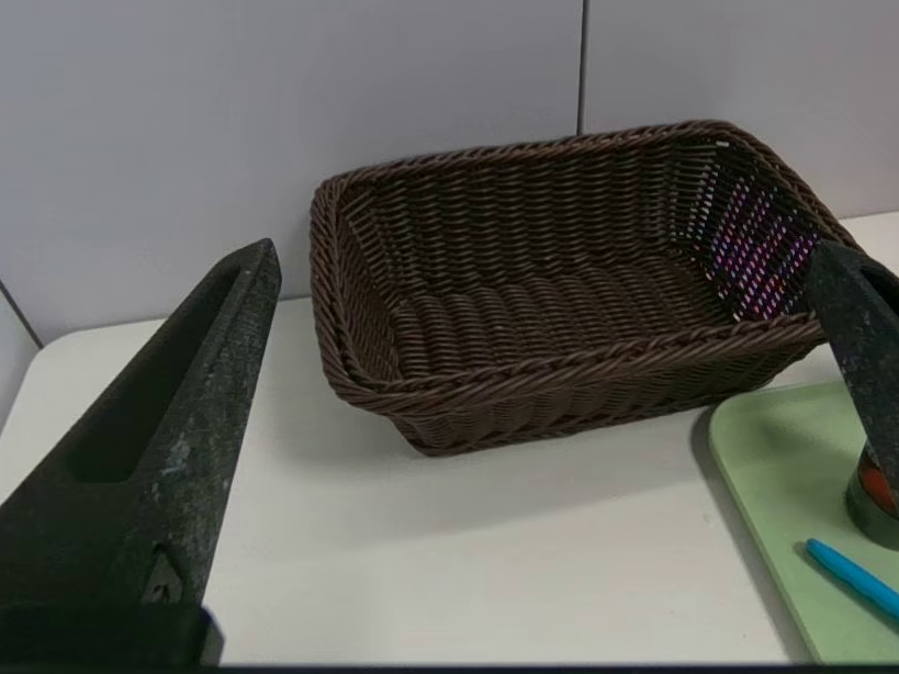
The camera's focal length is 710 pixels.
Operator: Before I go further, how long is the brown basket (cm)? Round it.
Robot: 30 cm.
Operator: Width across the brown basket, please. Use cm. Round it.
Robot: 19 cm.
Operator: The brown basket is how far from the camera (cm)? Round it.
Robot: 52 cm.
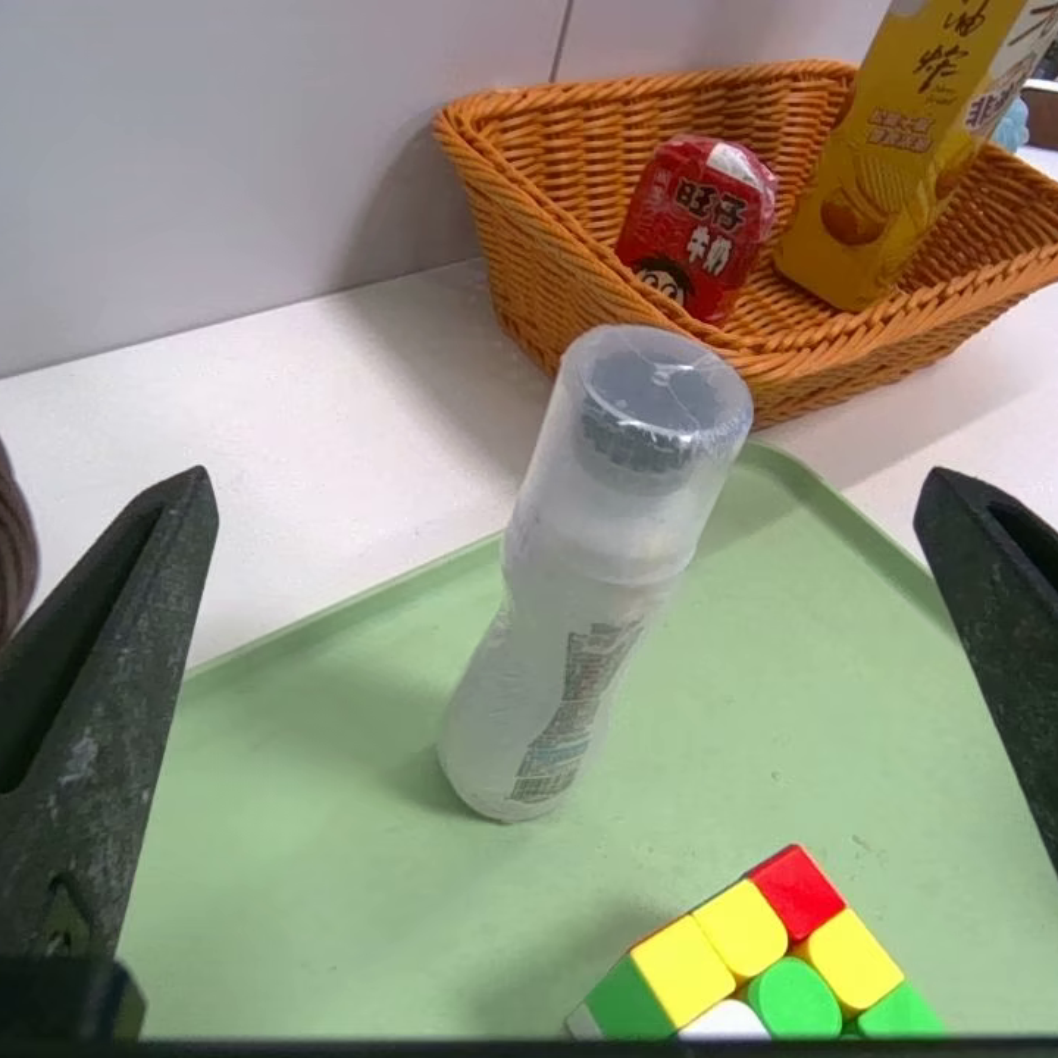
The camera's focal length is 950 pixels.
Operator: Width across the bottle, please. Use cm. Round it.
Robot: 4 cm.
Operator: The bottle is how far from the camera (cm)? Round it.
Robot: 20 cm.
